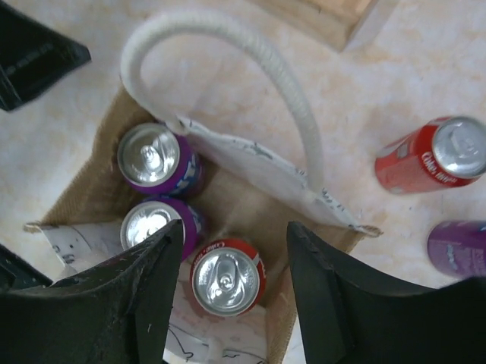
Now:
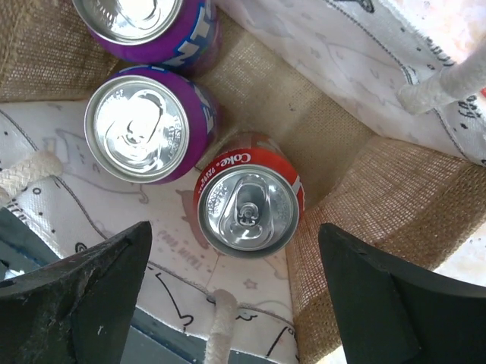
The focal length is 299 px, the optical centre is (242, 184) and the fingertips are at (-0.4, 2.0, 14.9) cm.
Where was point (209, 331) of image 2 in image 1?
[204, 359]
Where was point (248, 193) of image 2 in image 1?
[224, 267]
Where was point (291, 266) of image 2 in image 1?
[267, 329]
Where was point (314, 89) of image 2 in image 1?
[270, 198]
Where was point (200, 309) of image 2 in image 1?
[198, 349]
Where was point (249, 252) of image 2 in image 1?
[229, 311]
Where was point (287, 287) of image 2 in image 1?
[264, 341]
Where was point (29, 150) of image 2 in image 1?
[89, 249]
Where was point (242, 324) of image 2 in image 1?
[228, 360]
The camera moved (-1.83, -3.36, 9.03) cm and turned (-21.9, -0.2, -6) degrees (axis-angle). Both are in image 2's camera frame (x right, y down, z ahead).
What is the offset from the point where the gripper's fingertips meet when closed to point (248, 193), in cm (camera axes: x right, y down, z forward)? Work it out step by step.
In image 1: (224, 267)
Lens distortion: small
With the camera's turn undone = (224, 267) rotated by (21.9, 0.2, 6) degrees = (223, 149)
Disparity in y = 149 - 193 = -44 px
Pixels from centre = 149 - 184 = -35 px
Depth = (focal length * move down - pixels from centre * move ahead) / disparity = (299 * (-3.36) - (-35) * 9.03) / (-44) = (-1004.64 - (-316.05)) / (-44) = -688.59 / (-44) = 15.6 cm
Right of the camera = (x - centre x) * depth / focal length = (248 - 242) * 15.6 / 299 = 0.3 cm
Down from the camera = (y - centre y) * depth / focal length = (193 - 184) * 15.6 / 299 = 0.5 cm
From the fingertips = (right, down, depth) - fingertips = (0.3, 0.5, 15.6) - (-0.4, 2.0, 14.9) = (0.7, -1.5, 0.7) cm
Between the fingers? no
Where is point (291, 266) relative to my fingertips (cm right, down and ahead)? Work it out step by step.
In image 1: (267, 329)
Lens distortion: small
With the camera's turn undone = (267, 329) rotated by (21.9, 0.2, 6) degrees = (257, 207)
Disparity in y = 207 - 266 = -59 px
Pixels from centre = 207 - 184 = 23 px
Depth = (focal length * move down - pixels from centre * move ahead) / disparity = (299 * (-3.36) - 23 * 9.03) / (-59) = (-1004.64 - 207.69) / (-59) = -1212.33 / (-59) = 20.5 cm
Right of the camera = (x - centre x) * depth / focal length = (291 - 242) * 20.5 / 299 = 3.4 cm
Down from the camera = (y - centre y) * depth / focal length = (266 - 184) * 20.5 / 299 = 5.6 cm
From the fingertips = (right, down, depth) - fingertips = (3.4, 5.6, 20.5) - (-0.4, 2.0, 14.9) = (3.8, 3.6, 5.6) cm
Between the fingers? no
